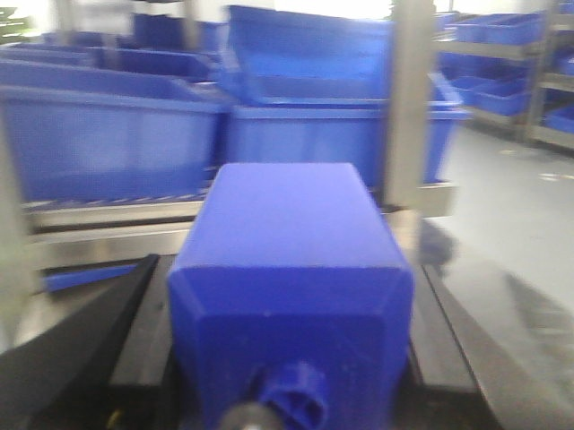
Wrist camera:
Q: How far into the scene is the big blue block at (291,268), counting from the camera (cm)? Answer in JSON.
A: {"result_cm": 7.8}
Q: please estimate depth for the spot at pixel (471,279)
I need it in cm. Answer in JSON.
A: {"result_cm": 59.2}
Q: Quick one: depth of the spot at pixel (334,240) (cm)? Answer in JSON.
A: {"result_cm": 8.7}
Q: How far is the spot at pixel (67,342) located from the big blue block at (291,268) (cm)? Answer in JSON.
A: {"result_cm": 4.0}
